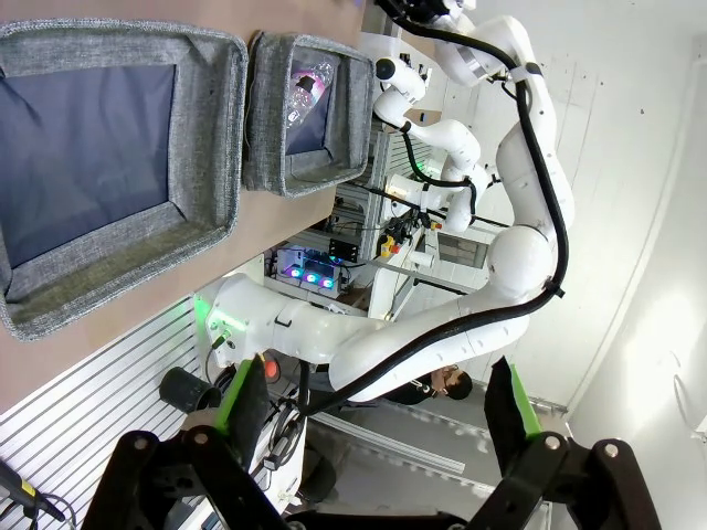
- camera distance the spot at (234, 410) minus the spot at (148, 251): -269mm
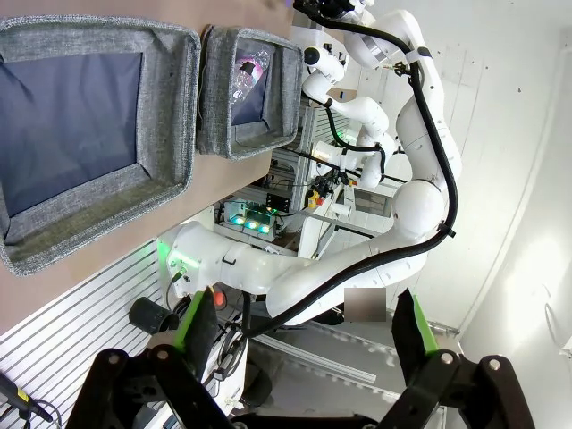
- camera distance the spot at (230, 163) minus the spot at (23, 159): 431mm
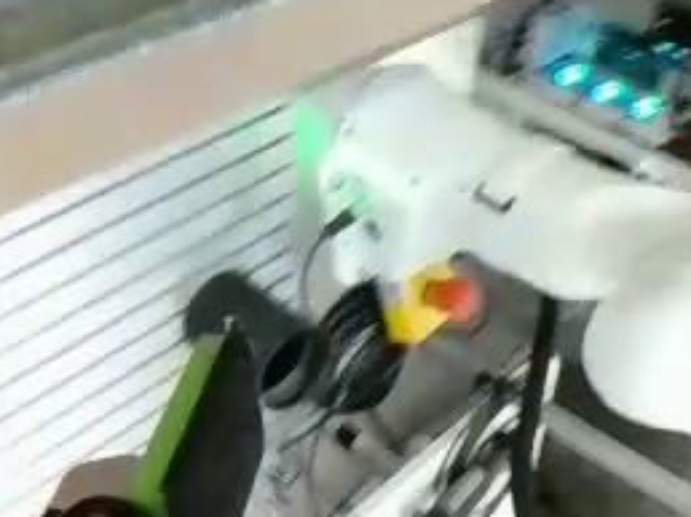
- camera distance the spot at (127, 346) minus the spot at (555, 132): -1307mm
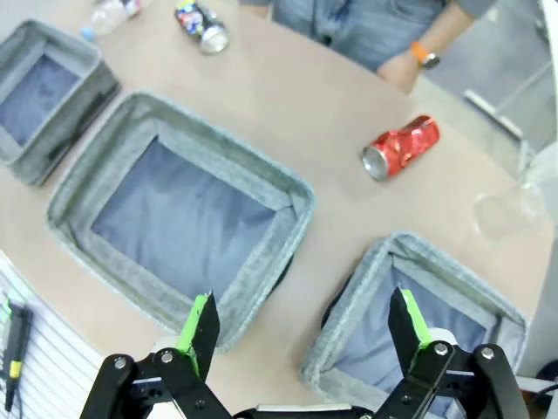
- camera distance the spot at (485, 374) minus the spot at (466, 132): -1385mm
